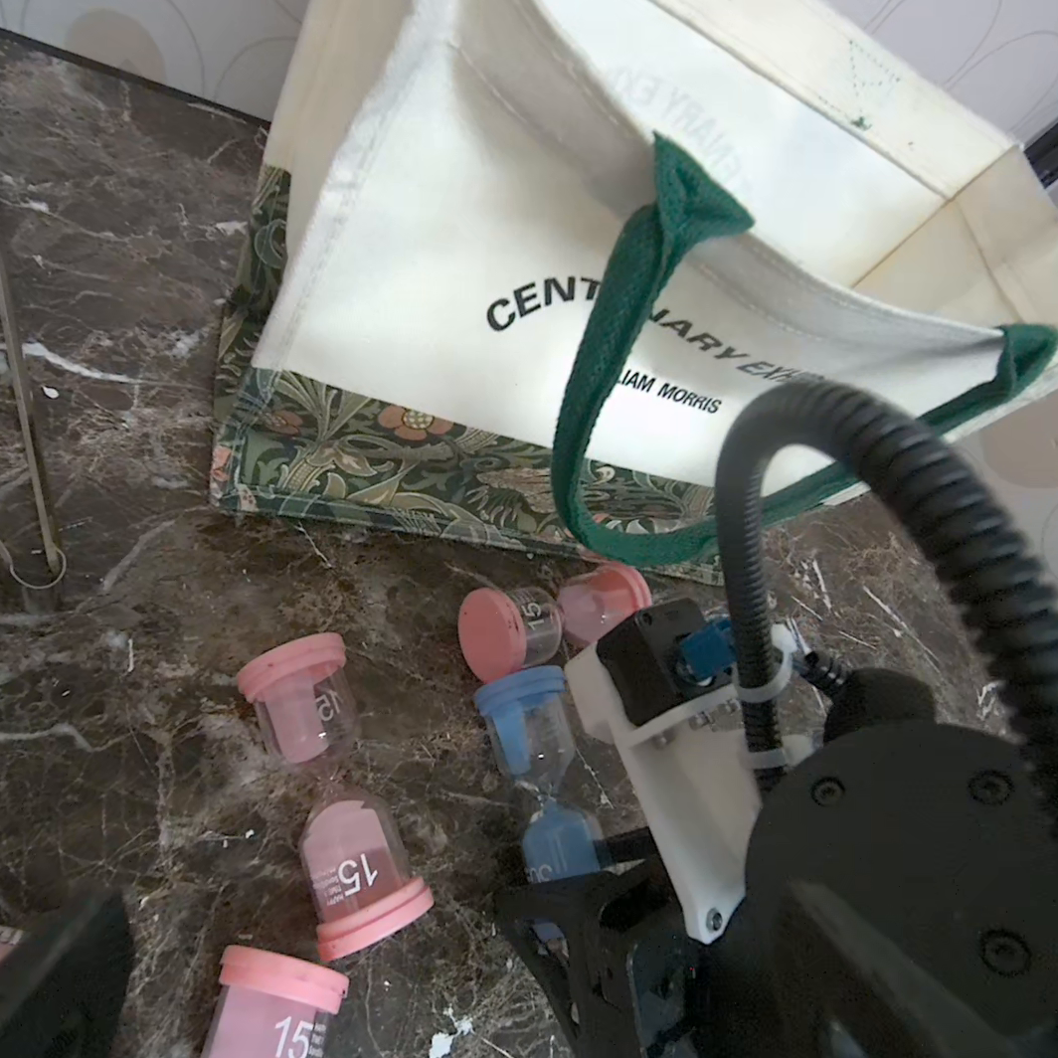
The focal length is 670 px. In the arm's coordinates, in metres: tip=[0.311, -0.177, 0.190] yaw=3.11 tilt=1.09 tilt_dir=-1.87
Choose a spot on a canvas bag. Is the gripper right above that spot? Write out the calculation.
Canvas bag: at (536, 212)
Going straight down, the gripper lands at: (230, 964)
Offset right in the picture: about 0.033 m
Offset up in the picture: about 0.188 m
Picture right, in the arm's axes = (cos(yaw), sin(yaw)) = (cos(3.11), sin(3.11)) = (-1.000, 0.032)
Picture up, in the arm's axes = (-sin(yaw), cos(yaw)) = (-0.032, -1.000)
Move = offset right * picture right + offset up * picture up = 0.033 * (-1.000, 0.032) + 0.188 * (-0.032, -1.000) = (-0.039, -0.187) m
Goal = tip + move = (0.311, -0.177) + (-0.039, -0.187) = (0.272, -0.364) m
Length of the move = sqrt((-0.039)^2 + (-0.187)^2) = 0.191 m
Lined up (within 0.02 m)? 0.191 >= 0.02, so no
